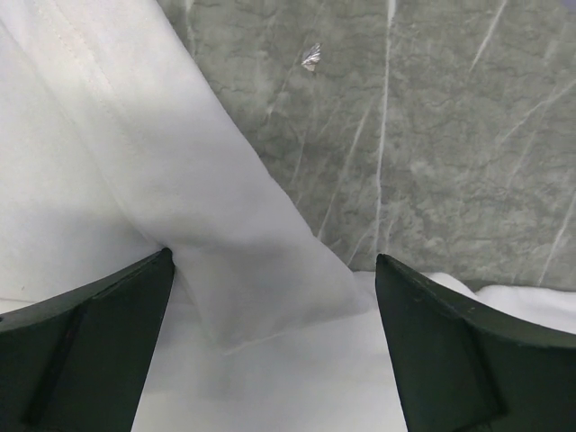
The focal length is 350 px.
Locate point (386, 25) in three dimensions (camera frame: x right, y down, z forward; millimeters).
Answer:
(51, -99, 179)

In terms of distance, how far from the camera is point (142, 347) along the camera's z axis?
120 mm

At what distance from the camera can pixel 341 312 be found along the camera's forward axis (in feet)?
0.621

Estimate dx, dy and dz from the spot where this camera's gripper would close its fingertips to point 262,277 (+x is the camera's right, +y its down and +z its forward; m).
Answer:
(-0.006, 0.010, 0.017)

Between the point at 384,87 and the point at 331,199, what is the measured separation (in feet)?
0.215

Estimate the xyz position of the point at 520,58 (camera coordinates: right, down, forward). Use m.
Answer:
(0.149, -0.102, 0.222)

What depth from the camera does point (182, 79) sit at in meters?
0.137

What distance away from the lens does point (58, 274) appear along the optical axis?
138mm

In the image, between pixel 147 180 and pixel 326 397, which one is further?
pixel 326 397

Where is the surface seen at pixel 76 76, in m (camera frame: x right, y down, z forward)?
(-0.076, -0.051, 0.125)

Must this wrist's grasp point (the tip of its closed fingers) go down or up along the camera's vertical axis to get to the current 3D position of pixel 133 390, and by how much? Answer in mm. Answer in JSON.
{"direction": "down", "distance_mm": 38}

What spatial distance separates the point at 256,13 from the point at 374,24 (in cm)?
6.3

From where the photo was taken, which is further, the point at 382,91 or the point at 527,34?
the point at 527,34

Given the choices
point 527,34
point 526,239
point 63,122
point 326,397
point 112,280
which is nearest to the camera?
point 112,280

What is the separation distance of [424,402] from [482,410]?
0.029m

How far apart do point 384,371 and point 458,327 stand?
0.147 metres

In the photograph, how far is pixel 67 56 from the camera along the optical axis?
0.123 meters

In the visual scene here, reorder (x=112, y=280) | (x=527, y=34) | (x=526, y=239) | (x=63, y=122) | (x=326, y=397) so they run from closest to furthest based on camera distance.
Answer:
(x=112, y=280)
(x=63, y=122)
(x=326, y=397)
(x=527, y=34)
(x=526, y=239)

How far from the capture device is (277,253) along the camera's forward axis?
0.542 feet

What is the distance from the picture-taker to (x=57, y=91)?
0.411 feet

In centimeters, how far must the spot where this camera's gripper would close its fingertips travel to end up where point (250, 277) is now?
2.1

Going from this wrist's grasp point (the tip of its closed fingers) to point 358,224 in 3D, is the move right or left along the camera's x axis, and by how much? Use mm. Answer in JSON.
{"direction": "right", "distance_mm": 45}

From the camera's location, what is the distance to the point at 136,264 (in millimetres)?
125

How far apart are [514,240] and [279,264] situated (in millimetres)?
183

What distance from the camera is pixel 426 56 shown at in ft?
0.630

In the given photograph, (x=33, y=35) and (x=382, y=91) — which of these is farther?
(x=382, y=91)
